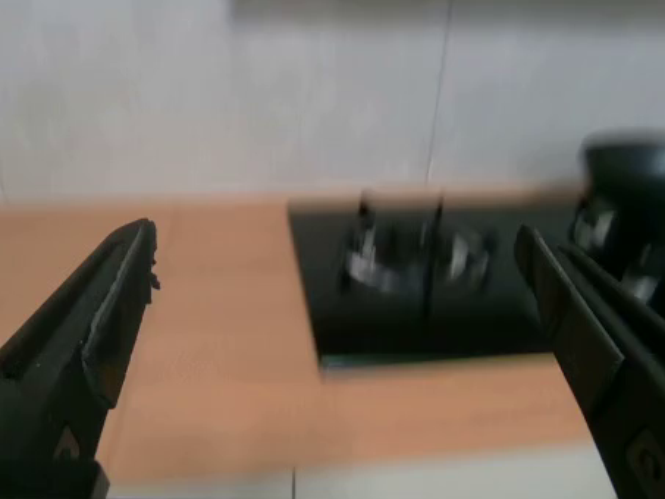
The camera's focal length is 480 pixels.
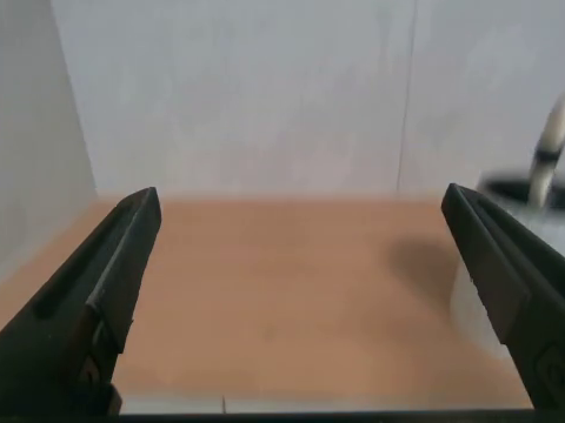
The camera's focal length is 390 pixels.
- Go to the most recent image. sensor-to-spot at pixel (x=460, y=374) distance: 45.0 centimetres
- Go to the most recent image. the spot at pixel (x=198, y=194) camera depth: 94.2 centimetres
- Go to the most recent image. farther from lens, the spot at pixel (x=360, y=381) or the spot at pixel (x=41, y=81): the spot at pixel (x=41, y=81)
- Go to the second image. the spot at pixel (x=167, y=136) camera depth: 94.3 centimetres
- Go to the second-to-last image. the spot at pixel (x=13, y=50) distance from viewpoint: 74.8 centimetres
